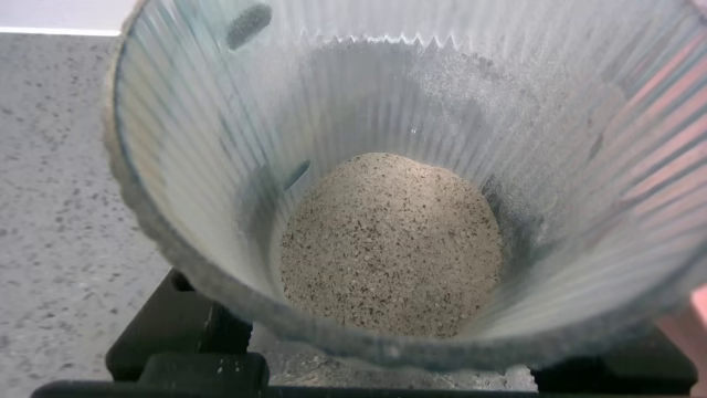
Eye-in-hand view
In the actual world, pixel (53,67) is how far from pixel (62,188) in cm?
Answer: 11.1 centimeters
In the actual world, pixel (20,222) is how far from pixel (57,236) in cm?
Answer: 2.5 centimeters
In the actual world, pixel (123,215) is how far from pixel (329,365) in cm?
Answer: 13.6 centimeters
Is pixel (61,266) less than 40 centimeters out from the lens? Yes or no?
Answer: yes
